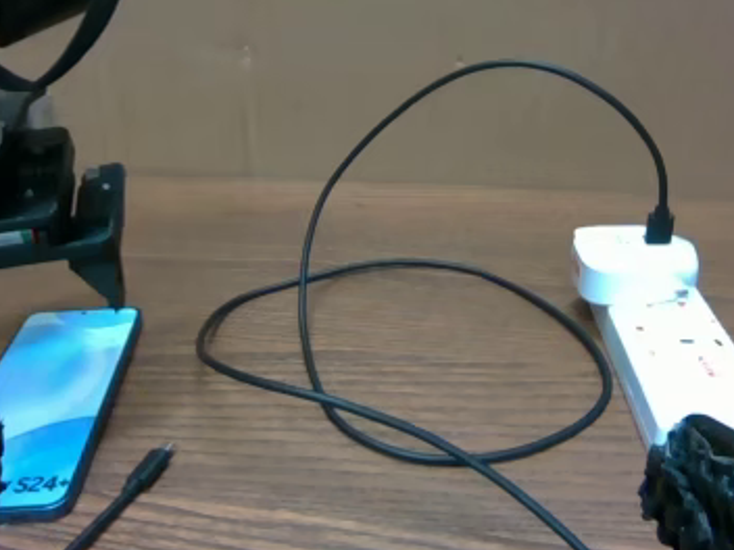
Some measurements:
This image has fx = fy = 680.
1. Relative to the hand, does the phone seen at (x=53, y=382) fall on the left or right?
Left
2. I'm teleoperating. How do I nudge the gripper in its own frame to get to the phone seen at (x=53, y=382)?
Left: 16.0 cm, down: 17.4 cm, forward: 22.3 cm
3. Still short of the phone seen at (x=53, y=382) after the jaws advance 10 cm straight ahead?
Yes
